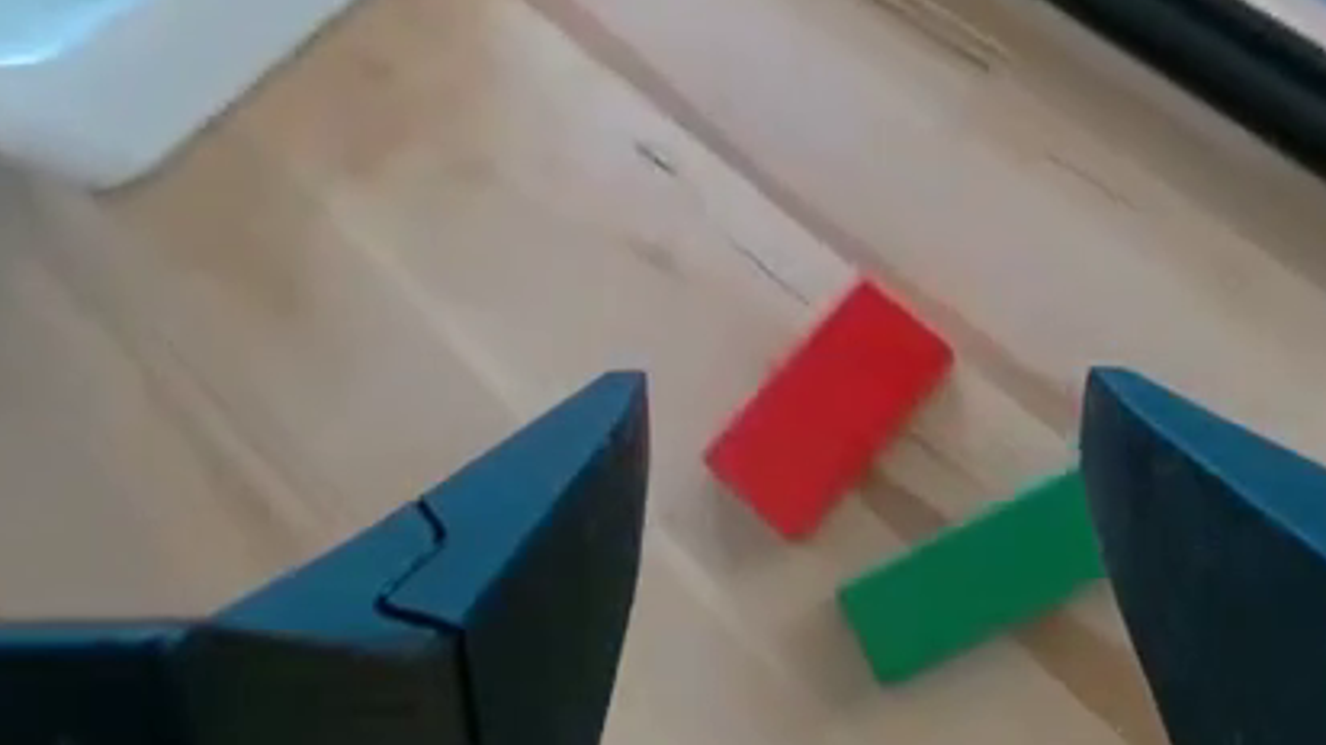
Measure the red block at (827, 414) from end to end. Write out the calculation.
Physical span ≈ 5.9 cm
Edges: (749, 501), (913, 320)
Span in the image = √((913 − 749)² + (501 − 320)²) = 244 px
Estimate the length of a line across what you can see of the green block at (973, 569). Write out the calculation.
Physical span ≈ 2.4 cm
Edges: (952, 527), (1002, 628)
Span in the image = √((1002 − 952)² + (628 − 527)²) = 113 px
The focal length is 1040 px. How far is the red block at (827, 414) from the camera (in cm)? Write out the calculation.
Depth = focal length × physical span ÷ span in the image = 1040 × 5.9 ÷ 244 = 25.1 cm
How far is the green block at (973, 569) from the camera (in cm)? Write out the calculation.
Depth = focal length × physical span ÷ span in the image = 1040 × 2.4 ÷ 113 = 22.1 cm
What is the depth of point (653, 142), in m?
0.301
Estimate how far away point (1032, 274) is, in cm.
27.1
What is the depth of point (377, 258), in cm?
30.1
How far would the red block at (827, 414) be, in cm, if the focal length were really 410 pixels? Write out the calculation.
Depth = focal length × physical span ÷ span in the image = 410 × 5.9 ÷ 244 = 9.9 cm
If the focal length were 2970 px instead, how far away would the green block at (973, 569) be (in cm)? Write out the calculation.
Depth = focal length × physical span ÷ span in the image = 2970 × 2.4 ÷ 113 = 63.1 cm
